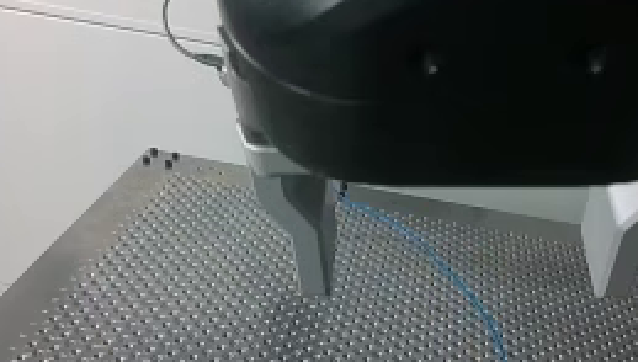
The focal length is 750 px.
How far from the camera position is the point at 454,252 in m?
0.94

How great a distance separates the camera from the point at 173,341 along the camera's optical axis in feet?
2.39

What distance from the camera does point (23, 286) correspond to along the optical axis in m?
0.78

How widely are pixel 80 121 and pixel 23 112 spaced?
11.9 cm

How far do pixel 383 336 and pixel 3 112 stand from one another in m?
1.21

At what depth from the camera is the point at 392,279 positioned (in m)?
0.86

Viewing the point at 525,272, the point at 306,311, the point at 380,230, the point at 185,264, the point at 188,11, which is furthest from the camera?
the point at 188,11

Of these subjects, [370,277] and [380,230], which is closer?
[370,277]

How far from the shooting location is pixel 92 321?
0.74 m

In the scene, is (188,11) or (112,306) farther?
(188,11)

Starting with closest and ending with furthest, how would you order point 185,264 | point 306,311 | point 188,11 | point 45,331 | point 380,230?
point 45,331
point 306,311
point 185,264
point 380,230
point 188,11

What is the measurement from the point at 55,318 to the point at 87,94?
0.96 metres

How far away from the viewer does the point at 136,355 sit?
2.312 feet

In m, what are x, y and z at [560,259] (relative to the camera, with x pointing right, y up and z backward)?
(0.314, -0.102, -0.944)

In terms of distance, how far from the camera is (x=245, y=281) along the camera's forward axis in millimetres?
830

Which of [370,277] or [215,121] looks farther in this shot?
[215,121]

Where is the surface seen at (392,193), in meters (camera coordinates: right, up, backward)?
(0.105, -0.017, -1.068)

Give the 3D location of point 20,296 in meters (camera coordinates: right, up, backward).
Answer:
(-0.290, -0.115, -0.770)

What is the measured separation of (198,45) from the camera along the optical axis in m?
1.55

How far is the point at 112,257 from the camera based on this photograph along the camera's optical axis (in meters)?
0.85

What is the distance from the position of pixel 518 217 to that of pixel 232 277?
432 mm

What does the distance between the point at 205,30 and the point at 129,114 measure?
247 mm

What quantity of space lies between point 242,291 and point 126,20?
897 millimetres
